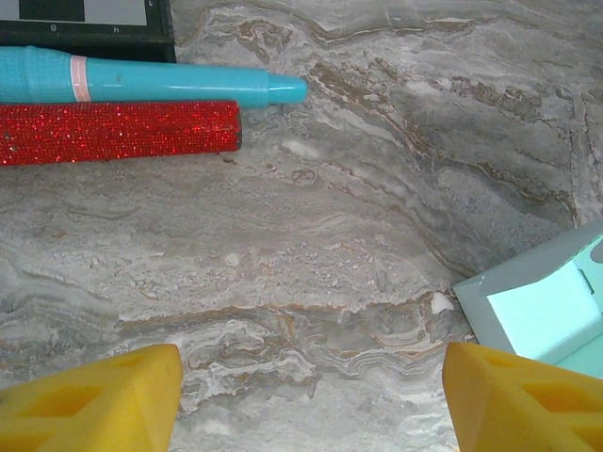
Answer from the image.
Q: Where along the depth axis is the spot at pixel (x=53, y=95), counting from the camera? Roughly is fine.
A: 25 centimetres.
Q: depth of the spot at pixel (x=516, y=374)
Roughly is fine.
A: Its depth is about 7 centimetres.
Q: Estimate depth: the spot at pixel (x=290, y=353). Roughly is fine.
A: 27 centimetres, roughly.
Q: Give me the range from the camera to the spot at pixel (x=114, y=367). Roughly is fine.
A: Maybe 8 centimetres.
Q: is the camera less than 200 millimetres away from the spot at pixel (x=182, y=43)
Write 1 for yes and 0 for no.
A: 0
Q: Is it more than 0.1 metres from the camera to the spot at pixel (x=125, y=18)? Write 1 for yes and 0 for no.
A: 1
